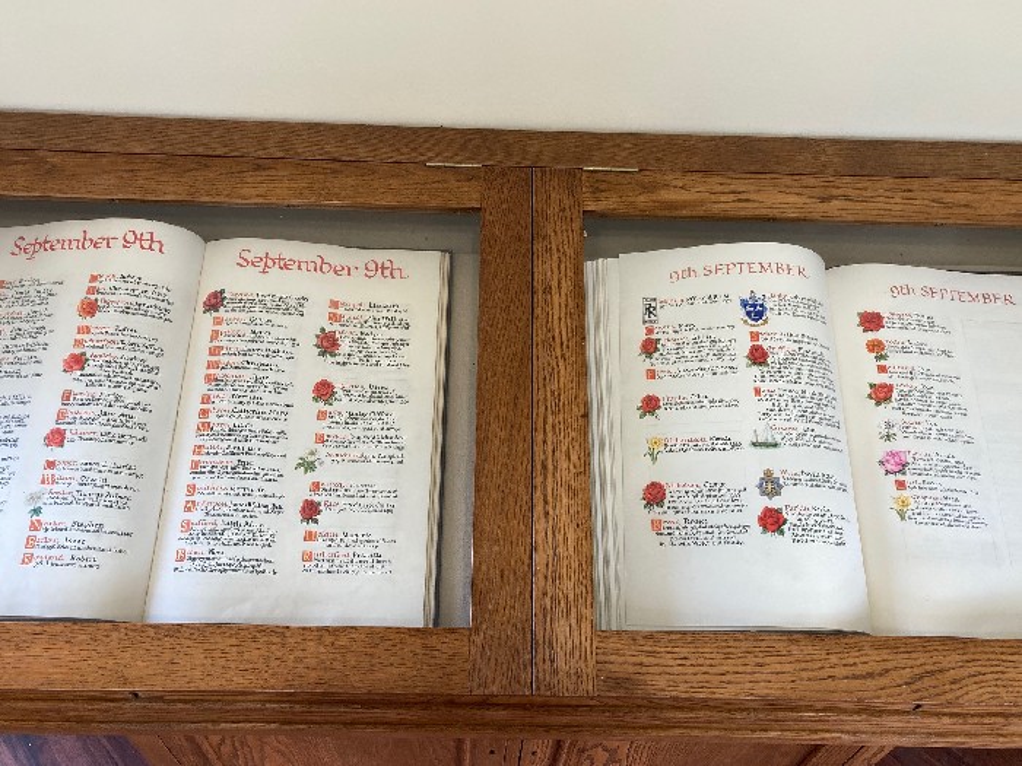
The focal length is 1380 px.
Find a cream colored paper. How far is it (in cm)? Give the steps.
Position in the image: (721, 454)
Edges: (710, 247), (754, 626)
Size in pixels = √((754 - 710)² + (626 - 247)²) = 382 px
Real size ≈ 36.1 cm
Depth = focal length · real size / size in pixels = 1380 · 36.1 / 382 = 130.4 cm
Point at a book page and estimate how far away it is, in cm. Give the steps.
Position in the image: (305, 438)
Edges: (273, 622), (340, 248)
Size in pixels = √((340 - 273)² + (622 - 248)²) = 380 px
Real size ≈ 36.0 cm
Depth = focal length · real size / size in pixels = 1380 · 36.0 / 380 = 130.7 cm
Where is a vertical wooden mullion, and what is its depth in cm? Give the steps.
Position in the image: (504, 439)
Edges: (500, 693), (508, 168)
Size in pixels = √((508 - 500)² + (693 - 168)²) = 525 px
Real size ≈ 48.6 cm
Depth = focal length · real size / size in pixels = 1380 · 48.6 / 525 = 127.7 cm
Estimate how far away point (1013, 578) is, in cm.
129.2
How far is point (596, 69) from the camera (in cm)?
140.2
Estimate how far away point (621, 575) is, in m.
1.264
